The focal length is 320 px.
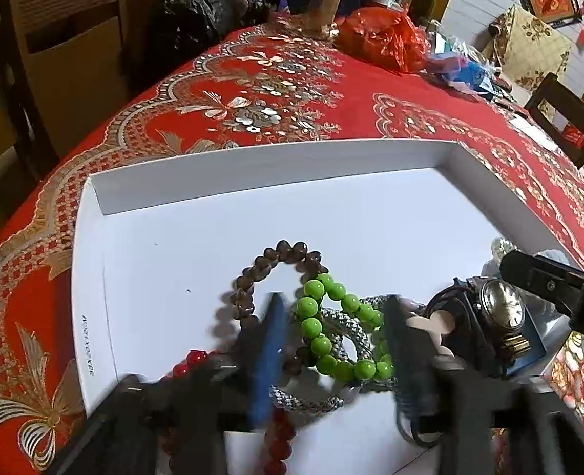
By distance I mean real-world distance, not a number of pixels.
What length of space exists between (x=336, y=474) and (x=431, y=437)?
0.052 m

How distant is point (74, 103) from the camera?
0.515 m

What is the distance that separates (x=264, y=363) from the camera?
8.1 centimetres

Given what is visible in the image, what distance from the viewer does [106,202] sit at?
18.1cm

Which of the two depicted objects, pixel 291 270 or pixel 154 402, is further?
pixel 291 270

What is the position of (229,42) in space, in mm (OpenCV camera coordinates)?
(-131, -367, 512)

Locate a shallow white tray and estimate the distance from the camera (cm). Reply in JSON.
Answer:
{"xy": [275, 161], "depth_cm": 22.3}

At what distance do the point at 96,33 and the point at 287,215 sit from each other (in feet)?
2.332

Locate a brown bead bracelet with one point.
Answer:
(259,269)

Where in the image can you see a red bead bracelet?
(270, 463)

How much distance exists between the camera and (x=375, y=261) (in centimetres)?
20.2

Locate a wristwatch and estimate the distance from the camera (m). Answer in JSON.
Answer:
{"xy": [503, 310], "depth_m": 0.141}

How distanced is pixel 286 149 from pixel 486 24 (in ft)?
9.759

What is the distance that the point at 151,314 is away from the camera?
15.1 cm

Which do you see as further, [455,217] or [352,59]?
[352,59]

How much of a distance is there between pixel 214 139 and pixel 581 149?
90.8 centimetres

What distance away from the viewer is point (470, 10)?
1.857 metres

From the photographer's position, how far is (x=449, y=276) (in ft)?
0.668

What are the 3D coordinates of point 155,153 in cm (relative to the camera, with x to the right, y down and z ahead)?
(-11.6, -6.9, 24.3)

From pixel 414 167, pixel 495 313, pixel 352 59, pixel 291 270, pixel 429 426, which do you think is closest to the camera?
pixel 429 426

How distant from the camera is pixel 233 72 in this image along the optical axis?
1.294ft

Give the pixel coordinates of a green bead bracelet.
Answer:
[331,330]
